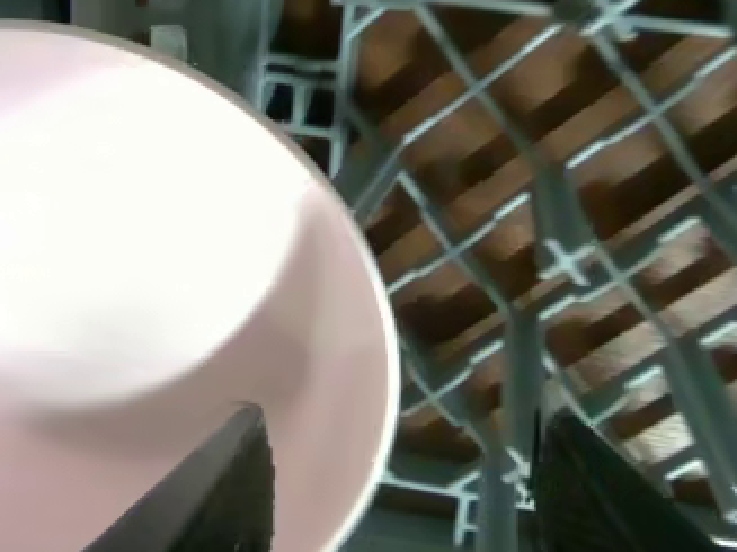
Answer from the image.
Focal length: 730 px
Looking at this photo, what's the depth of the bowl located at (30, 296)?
6 in.
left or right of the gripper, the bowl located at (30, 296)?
Left.
